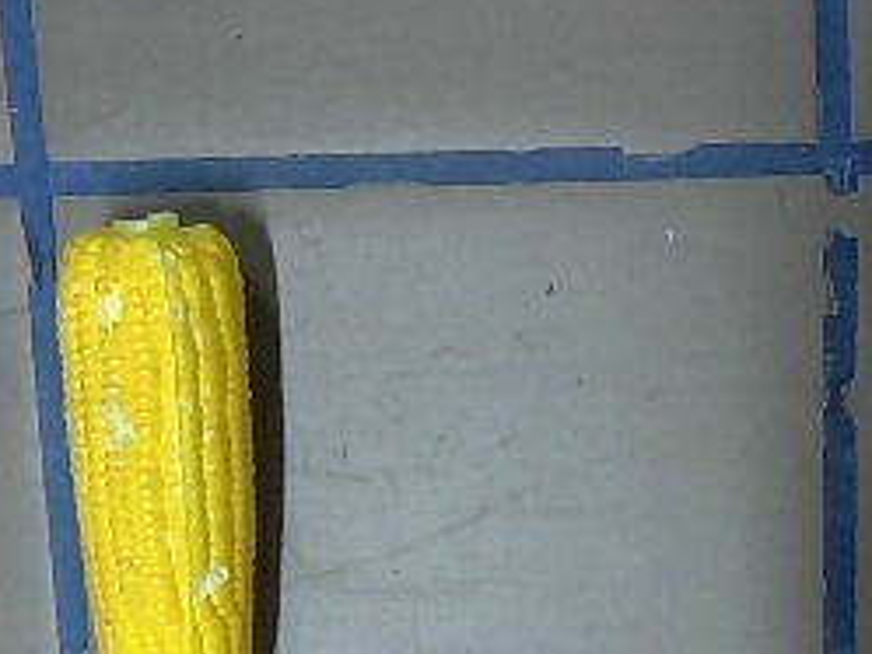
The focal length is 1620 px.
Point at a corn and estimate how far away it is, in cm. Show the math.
Pixel: (152, 309)
Edge pixels: (83, 529), (254, 517)
Span in the image = √((254 − 83)² + (529 − 517)²) = 171 px
Real span ≈ 4.8 cm
Distance = focal length × real span / span in the image = 1620 × 4.8 / 171 = 45.5 cm
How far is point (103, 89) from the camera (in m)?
0.478
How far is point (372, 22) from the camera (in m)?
0.472
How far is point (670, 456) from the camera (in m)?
0.494
